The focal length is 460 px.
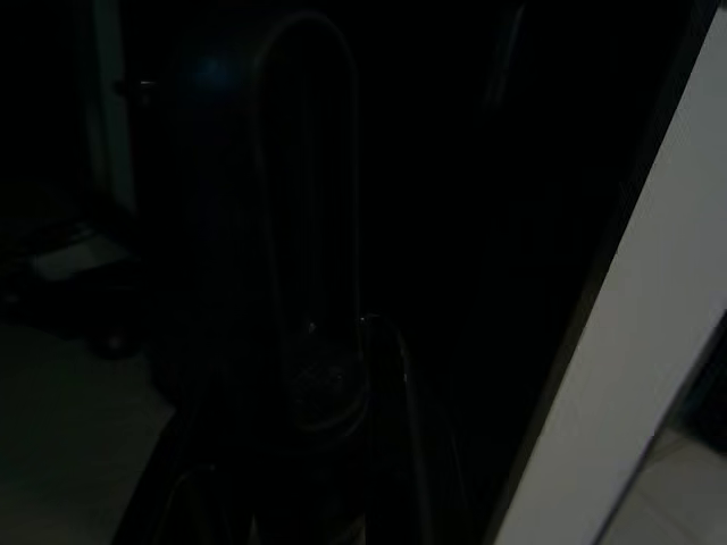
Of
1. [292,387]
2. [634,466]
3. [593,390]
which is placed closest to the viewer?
[292,387]

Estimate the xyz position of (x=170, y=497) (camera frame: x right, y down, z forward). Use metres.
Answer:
(-0.026, 0.031, 0.061)

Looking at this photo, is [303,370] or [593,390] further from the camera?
[593,390]

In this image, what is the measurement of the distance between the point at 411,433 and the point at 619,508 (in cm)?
97.3

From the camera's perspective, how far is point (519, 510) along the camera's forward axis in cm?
58.7

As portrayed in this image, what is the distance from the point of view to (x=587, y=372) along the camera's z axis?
0.514 metres

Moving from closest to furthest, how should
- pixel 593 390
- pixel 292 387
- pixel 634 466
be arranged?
pixel 292 387, pixel 593 390, pixel 634 466

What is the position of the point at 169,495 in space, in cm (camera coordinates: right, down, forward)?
(-2.6, 3.0, 6.1)

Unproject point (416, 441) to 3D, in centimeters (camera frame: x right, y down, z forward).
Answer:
(0.7, 2.4, 6.4)

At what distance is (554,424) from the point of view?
52.8cm

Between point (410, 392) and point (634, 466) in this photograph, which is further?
point (634, 466)

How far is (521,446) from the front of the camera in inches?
20.20

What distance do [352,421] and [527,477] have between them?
57.7cm

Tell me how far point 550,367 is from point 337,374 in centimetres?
45.4

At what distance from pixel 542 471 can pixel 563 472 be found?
0.172 feet

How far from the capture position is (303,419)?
2.63 inches

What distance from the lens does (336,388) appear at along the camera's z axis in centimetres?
6.9

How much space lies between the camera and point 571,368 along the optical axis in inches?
19.36

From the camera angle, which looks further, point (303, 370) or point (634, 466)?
point (634, 466)

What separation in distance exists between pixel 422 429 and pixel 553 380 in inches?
18.45

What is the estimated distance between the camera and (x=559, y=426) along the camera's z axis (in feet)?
1.759

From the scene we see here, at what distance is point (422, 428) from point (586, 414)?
58.4cm

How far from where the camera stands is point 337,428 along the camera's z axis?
68 millimetres
